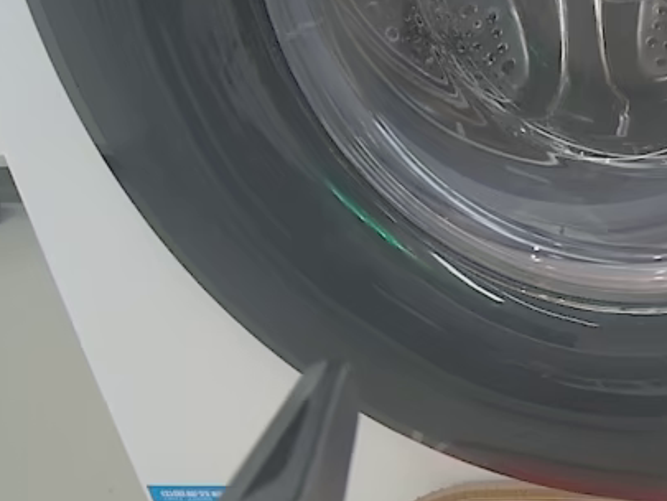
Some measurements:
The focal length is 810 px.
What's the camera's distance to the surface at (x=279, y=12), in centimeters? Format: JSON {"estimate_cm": 39.4}
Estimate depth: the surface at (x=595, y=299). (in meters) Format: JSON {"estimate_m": 0.380}
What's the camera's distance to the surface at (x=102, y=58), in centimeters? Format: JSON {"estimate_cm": 36.9}
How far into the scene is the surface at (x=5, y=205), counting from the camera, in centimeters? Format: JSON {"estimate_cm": 129.8}
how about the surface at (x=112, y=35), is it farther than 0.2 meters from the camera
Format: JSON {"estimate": true}
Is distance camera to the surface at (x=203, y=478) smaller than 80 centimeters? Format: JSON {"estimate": true}
